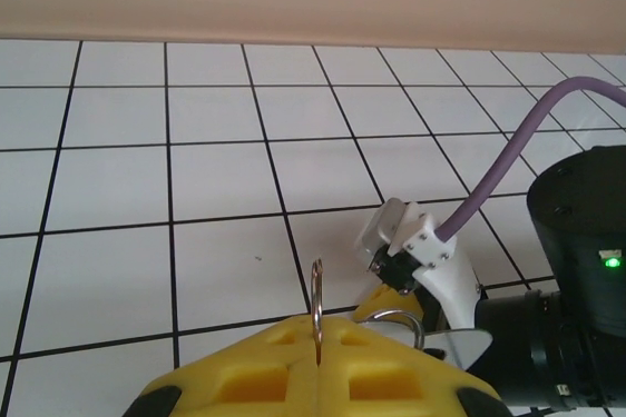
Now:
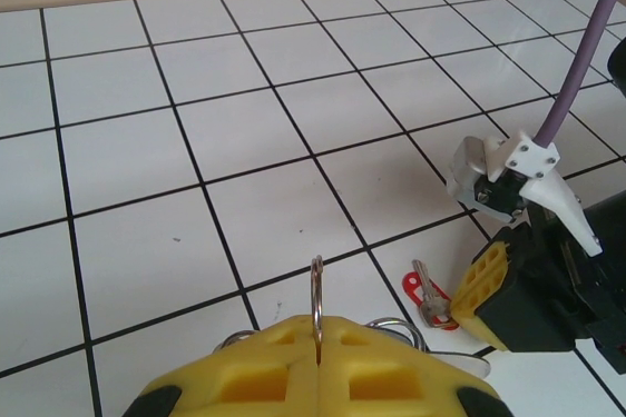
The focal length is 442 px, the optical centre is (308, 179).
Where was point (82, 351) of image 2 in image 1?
[169, 338]
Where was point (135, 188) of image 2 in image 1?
[226, 206]
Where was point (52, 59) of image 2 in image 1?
[169, 85]
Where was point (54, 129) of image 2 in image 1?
[164, 145]
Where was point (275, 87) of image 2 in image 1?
[356, 138]
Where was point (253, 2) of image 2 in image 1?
[343, 60]
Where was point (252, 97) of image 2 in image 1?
[334, 143]
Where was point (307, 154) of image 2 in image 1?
[379, 202]
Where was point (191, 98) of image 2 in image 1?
[281, 136]
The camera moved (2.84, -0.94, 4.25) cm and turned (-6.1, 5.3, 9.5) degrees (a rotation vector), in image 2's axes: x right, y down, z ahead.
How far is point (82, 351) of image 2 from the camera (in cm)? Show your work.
Same point in image 1: (169, 338)
Lens distortion: small
Corrected for the turn = (169, 338) rotated by (6.1, -5.3, -9.5) degrees = (153, 315)
Disparity in x = 153 - 82 = 71 px
Pixels from centre = 153 - 308 = -155 px
Depth = (focal length * move right - pixels from centre * move ahead) / disparity = (442 * 2.84 - (-155) * 4.25) / 71 = (1255.28 - (-658.75)) / 71 = 1914.03 / 71 = 27.0 cm
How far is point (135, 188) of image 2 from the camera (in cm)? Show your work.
Same point in image 1: (226, 206)
Lens distortion: small
Corrected for the turn = (226, 206) rotated by (6.1, -5.3, -9.5) degrees = (185, 176)
Disparity in x = 185 - 135 = 50 px
Pixels from centre = 185 - 308 = -123 px
Depth = (focal length * move right - pixels from centre * move ahead) / disparity = (442 * 2.84 - (-123) * 4.25) / 50 = (1255.28 - (-522.75)) / 50 = 1778.03 / 50 = 35.6 cm
